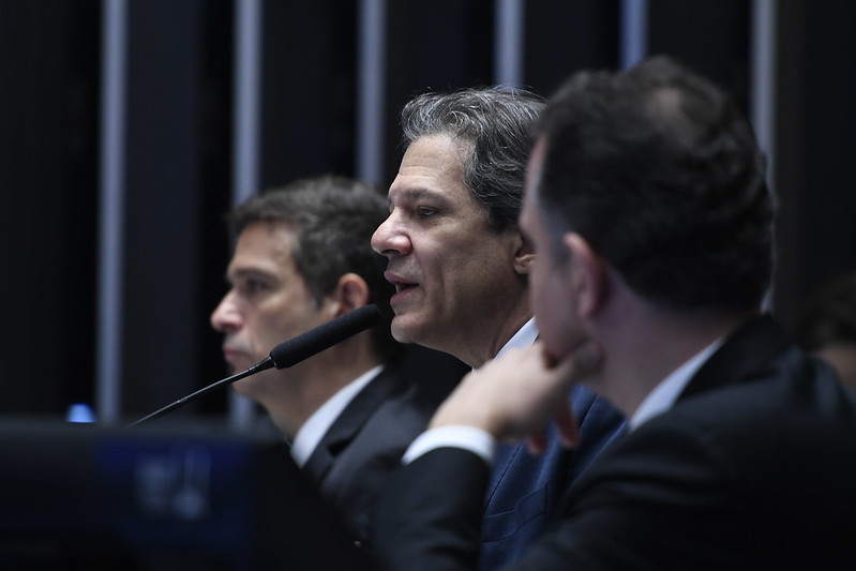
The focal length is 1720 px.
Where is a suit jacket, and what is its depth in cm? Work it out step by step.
Pixel: (368, 447)
Opposite edges: (335, 511), (406, 376)
Span in the image = √((406 − 335)² + (511 − 376)²) = 153 px
Physical span ≈ 17.1 cm
Depth = focal length × physical span / span in the image = 1720 × 17.1 / 153 = 192.2 cm
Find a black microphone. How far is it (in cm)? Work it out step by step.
Pixel: (293, 350)
Opposite edges: (128, 425), (378, 310)
Span in the image = √((378 − 128)² + (425 − 310)²) = 275 px
Physical span ≈ 25.7 cm
Depth = focal length × physical span / span in the image = 1720 × 25.7 / 275 = 160.7 cm
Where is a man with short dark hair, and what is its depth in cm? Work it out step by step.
Pixel: (479, 281)
Opposite edges: (440, 96), (530, 542)
Span in the image = √((530 − 440)² + (542 − 96)²) = 455 px
Physical span ≈ 43.3 cm
Depth = focal length × physical span / span in the image = 1720 × 43.3 / 455 = 163.7 cm
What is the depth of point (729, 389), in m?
1.112
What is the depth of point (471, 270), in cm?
163.0
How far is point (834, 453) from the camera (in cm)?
109.5
